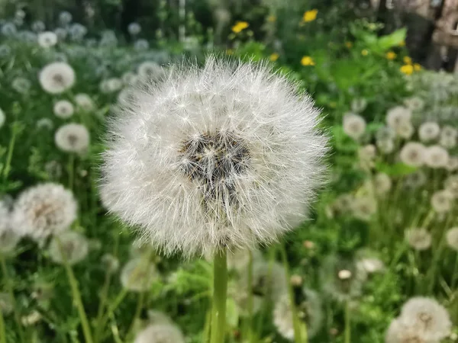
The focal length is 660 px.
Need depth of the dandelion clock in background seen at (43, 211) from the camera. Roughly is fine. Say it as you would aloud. forty-three centimetres
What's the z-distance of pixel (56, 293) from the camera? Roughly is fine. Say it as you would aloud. fifty-three centimetres
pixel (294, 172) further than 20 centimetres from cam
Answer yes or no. yes
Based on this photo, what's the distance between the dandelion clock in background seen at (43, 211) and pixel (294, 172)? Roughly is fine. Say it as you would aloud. nineteen centimetres
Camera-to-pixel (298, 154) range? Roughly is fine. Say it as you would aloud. thirty-two centimetres
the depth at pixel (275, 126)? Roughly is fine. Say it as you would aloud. thirty-two centimetres
